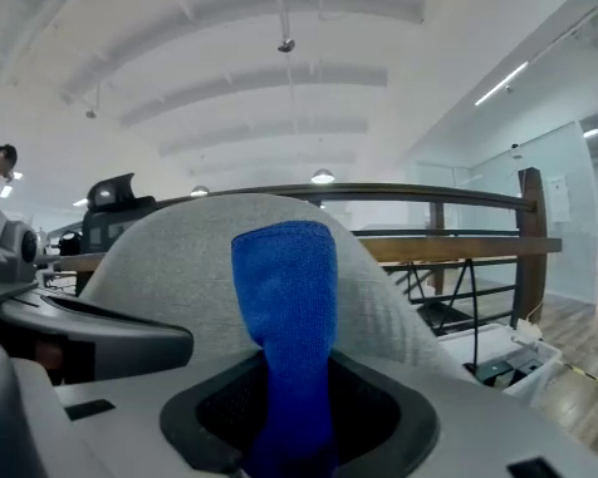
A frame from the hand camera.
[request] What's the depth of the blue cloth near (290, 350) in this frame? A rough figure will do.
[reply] approximately 8 cm
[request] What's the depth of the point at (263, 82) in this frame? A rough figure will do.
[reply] approximately 282 cm
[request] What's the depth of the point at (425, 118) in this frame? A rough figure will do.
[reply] approximately 196 cm
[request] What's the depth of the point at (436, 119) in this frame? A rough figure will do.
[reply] approximately 176 cm
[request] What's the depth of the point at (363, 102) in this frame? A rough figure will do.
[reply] approximately 330 cm
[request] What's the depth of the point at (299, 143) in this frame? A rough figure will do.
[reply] approximately 460 cm
